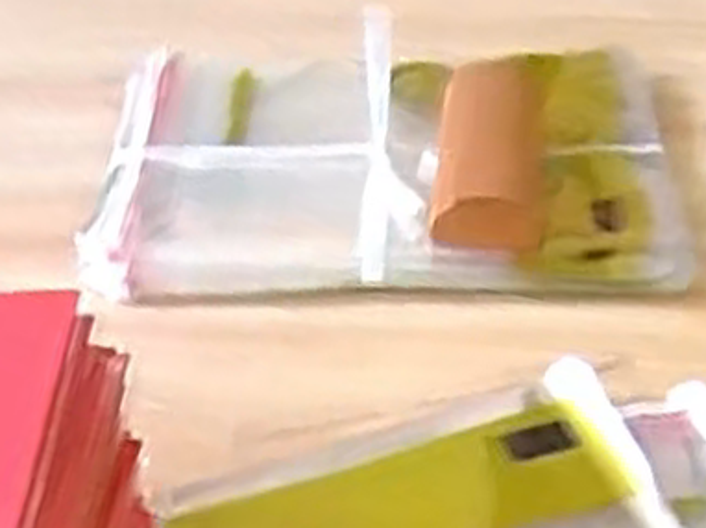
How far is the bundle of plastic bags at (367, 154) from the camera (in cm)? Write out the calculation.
Endpoints: (75, 239), (690, 228)
True size ≈ 38.4 cm
Apparent size = √((690 - 75)² + (239 - 228)²) = 615 px
Focal length ≈ 1370 px
Depth = focal length × true size / apparent size = 1370 × 38.4 / 615 = 85.5 cm
